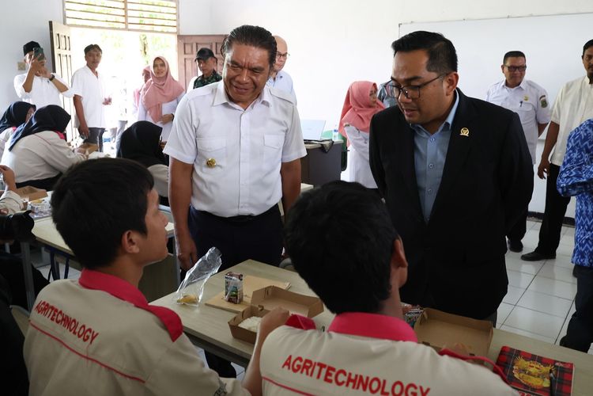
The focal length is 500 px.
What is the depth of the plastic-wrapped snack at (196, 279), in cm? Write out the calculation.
Endpoints: (216, 247), (183, 304)
Real size ~ 23.9 cm
Apparent size = sqrt((216 - 183)**2 + (304 - 247)**2) = 66 px
Distance = focal length * real size / apparent size = 500 * 23.9 / 66 = 181.1 cm
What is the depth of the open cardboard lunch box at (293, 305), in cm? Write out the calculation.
Endpoints: (232, 336), (317, 298)
Real size ~ 31.3 cm
Apparent size = sqrt((317 - 232)**2 + (336 - 298)**2) = 93 px
Distance = focal length * real size / apparent size = 500 * 31.3 / 93 = 168.3 cm
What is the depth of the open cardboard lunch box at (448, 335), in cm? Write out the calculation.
Endpoints: (415, 324), (491, 340)
Real size ~ 23.0 cm
Apparent size = sqrt((491 - 415)**2 + (340 - 324)**2) = 78 px
Distance = focal length * real size / apparent size = 500 * 23.0 / 78 = 147.4 cm
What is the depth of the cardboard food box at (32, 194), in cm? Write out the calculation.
Endpoints: (17, 193), (47, 193)
Real size ~ 19.5 cm
Apparent size = 47 - 17 = 30 px
Distance = focal length * real size / apparent size = 500 * 19.5 / 30 = 325.0 cm
